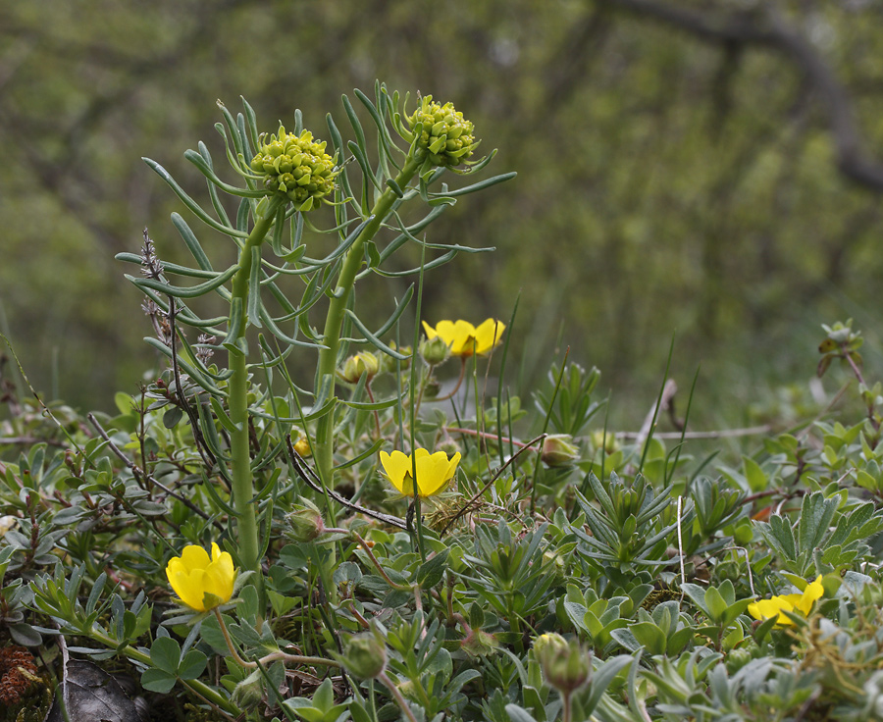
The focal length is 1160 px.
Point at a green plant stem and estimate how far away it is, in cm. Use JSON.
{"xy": [242, 405], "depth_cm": 23.1}
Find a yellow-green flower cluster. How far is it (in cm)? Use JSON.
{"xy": [296, 168], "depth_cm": 21.2}
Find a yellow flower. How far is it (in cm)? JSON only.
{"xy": [426, 471], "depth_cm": 23.2}
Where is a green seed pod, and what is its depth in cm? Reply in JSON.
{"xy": [562, 662], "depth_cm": 18.1}
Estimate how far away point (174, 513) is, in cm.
26.9
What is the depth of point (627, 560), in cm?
23.6
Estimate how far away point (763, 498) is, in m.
0.298
